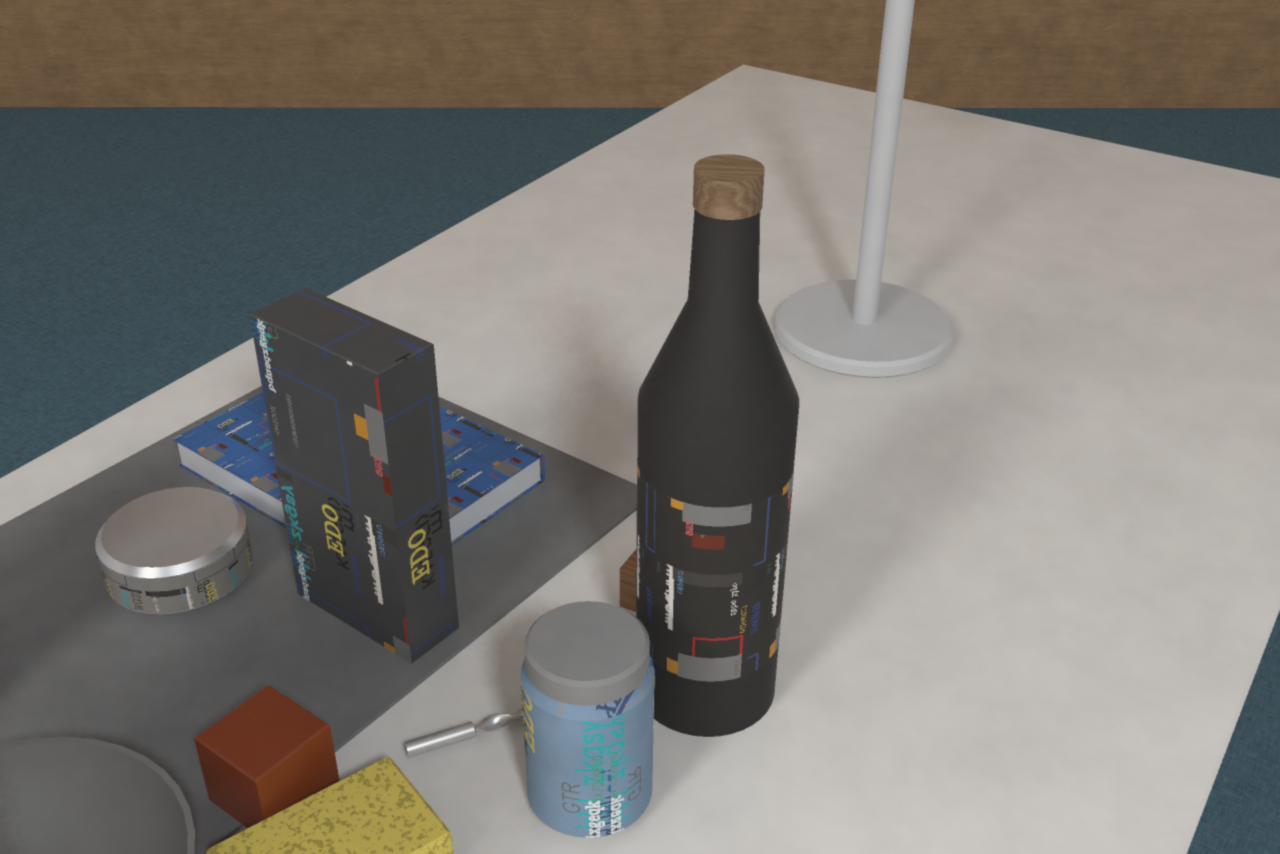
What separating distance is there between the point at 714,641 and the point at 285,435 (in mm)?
253

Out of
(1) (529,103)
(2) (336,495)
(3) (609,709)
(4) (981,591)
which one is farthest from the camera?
(1) (529,103)

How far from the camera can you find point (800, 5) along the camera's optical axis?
3.361m

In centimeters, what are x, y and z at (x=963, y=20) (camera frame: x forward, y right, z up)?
(338.9, 81.1, 101.9)

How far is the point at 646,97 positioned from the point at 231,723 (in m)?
3.014

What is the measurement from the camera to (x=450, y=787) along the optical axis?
677 millimetres

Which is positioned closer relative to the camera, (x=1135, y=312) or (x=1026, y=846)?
(x=1026, y=846)

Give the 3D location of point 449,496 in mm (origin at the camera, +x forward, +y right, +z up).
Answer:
(840, -118, -43)

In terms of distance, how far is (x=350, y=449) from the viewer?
0.687m

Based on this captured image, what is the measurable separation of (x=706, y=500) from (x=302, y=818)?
0.240 metres

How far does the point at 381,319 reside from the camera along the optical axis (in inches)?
42.37

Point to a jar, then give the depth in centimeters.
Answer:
[588, 718], 60.1 centimeters

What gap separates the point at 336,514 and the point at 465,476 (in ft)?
0.472

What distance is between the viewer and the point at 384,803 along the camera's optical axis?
0.637 meters

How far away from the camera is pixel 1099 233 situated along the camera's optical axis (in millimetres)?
1218

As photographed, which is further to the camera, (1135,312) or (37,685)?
(1135,312)

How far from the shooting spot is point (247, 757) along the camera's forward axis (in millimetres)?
629

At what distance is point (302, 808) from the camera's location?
2.081 ft
